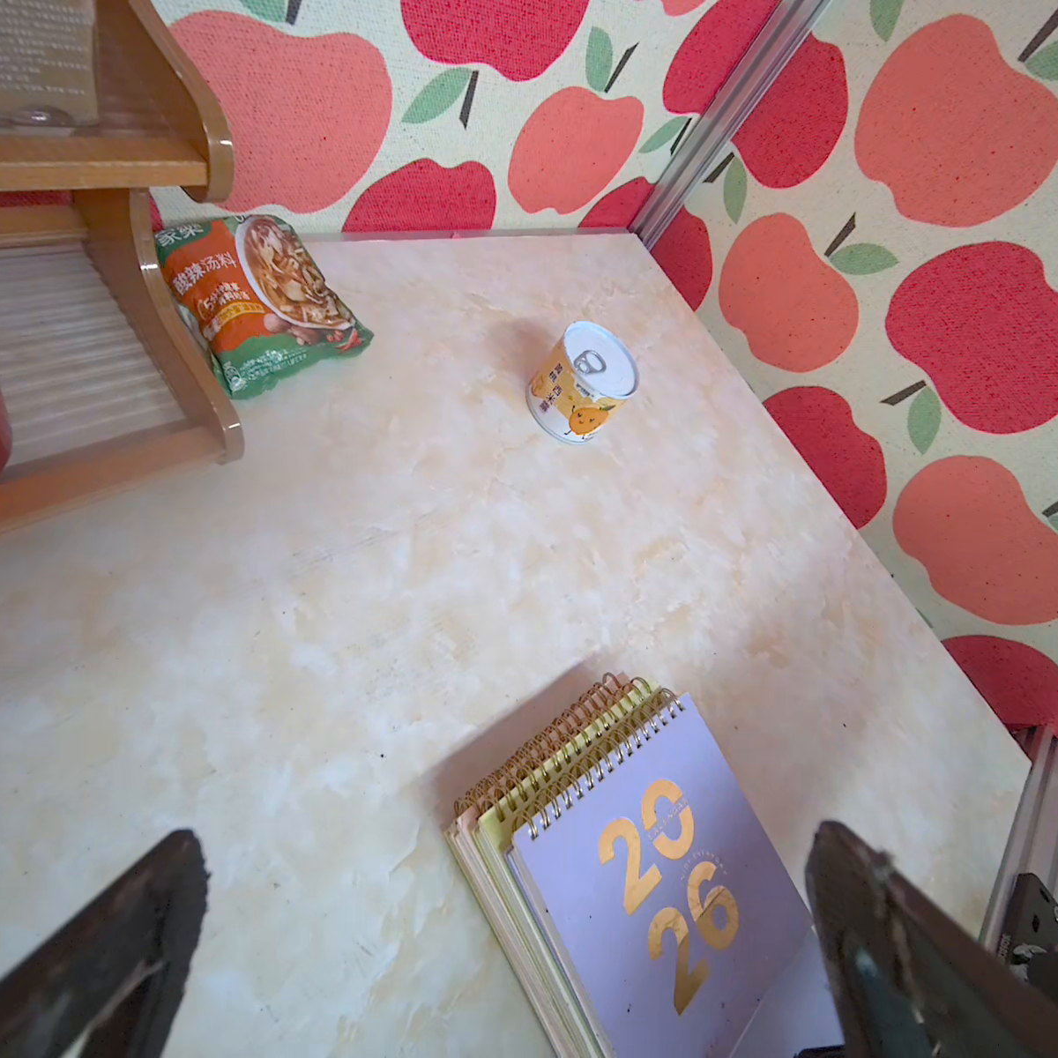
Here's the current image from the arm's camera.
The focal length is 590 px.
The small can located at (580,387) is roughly 6.5 cm across.
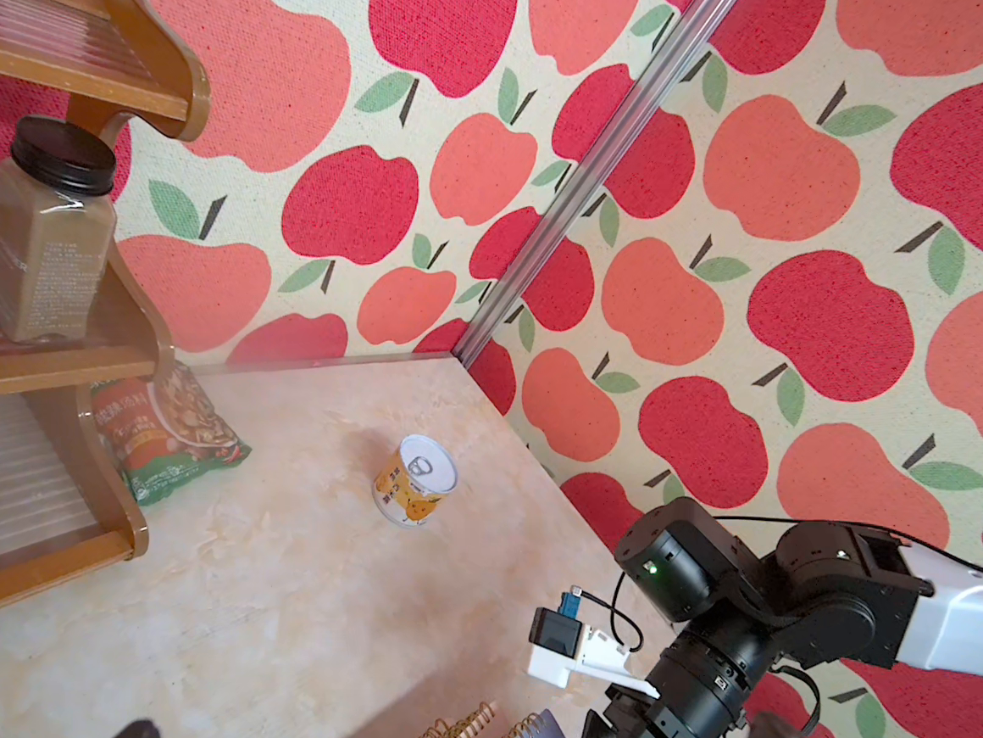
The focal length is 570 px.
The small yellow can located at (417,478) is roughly 6.6 cm across.
